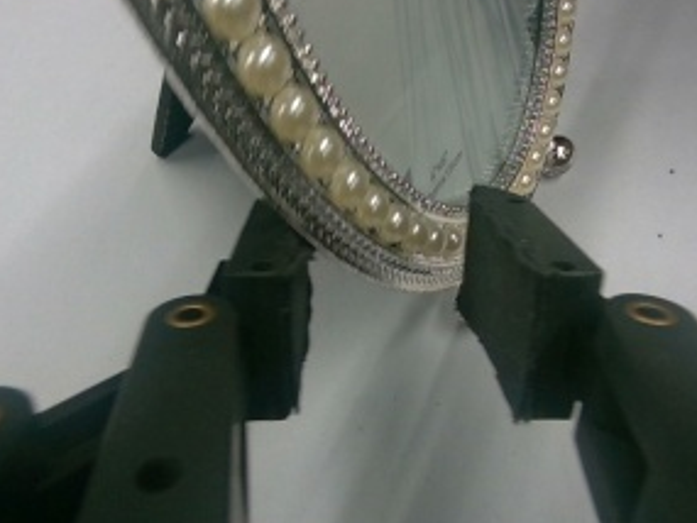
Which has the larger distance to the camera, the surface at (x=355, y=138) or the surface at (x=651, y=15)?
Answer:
The surface at (x=651, y=15).
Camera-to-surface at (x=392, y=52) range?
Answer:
~9.5 centimetres.
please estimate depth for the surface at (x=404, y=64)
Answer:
~9.6 centimetres.
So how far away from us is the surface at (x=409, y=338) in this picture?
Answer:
~13.9 centimetres.
